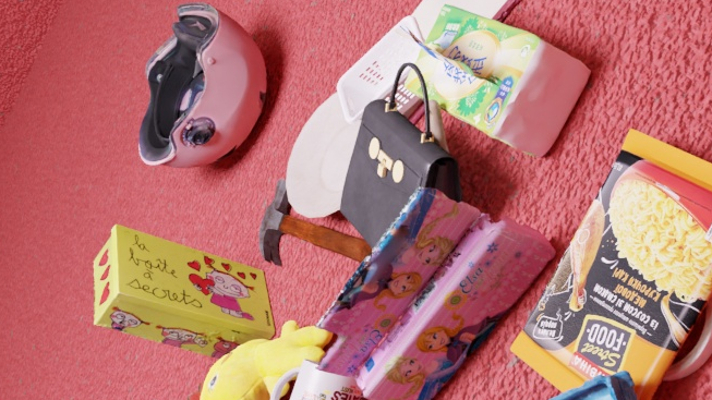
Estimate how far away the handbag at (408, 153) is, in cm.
103.8
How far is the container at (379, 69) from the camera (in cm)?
117.0
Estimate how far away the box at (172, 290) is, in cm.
129.5
